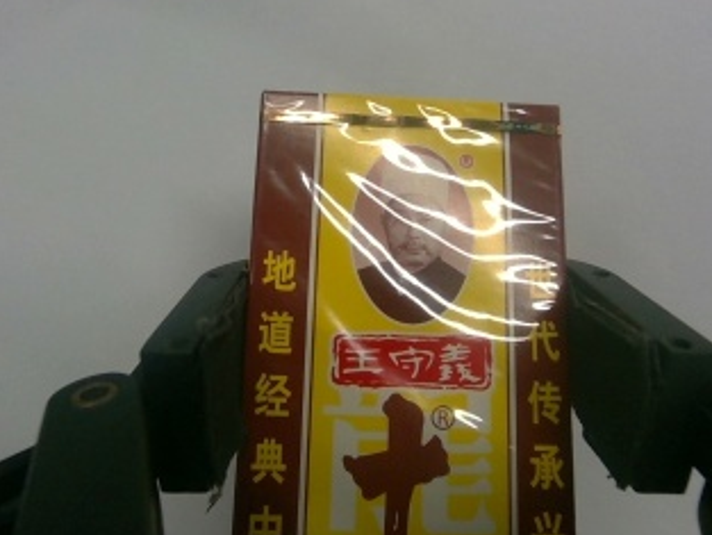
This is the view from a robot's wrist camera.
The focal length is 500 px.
Input: Locate the box and estimate the distance from the camera (cm). Not visible? Then just say "can't see it".
Output: (412, 324), 8.5 cm
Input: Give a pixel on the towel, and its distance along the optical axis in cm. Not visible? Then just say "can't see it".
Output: can't see it
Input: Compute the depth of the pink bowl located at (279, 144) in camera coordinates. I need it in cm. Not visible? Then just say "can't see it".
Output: can't see it
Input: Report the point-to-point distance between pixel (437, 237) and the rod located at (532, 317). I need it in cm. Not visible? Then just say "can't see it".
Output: can't see it
